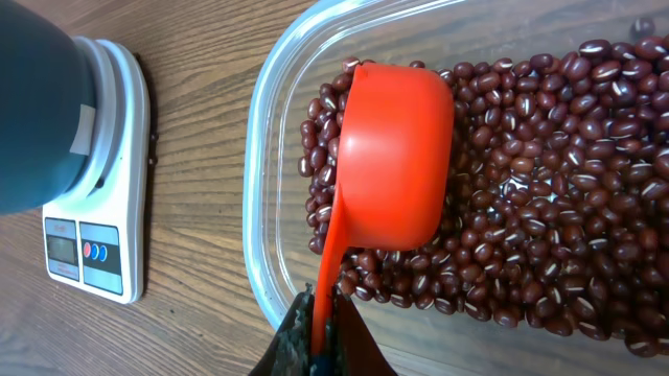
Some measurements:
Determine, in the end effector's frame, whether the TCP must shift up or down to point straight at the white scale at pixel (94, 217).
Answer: Down
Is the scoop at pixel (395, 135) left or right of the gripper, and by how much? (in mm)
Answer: 18 millimeters to the right
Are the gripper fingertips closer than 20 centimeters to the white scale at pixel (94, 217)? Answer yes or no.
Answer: No
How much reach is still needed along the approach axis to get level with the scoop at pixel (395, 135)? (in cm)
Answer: 2.1 centimeters
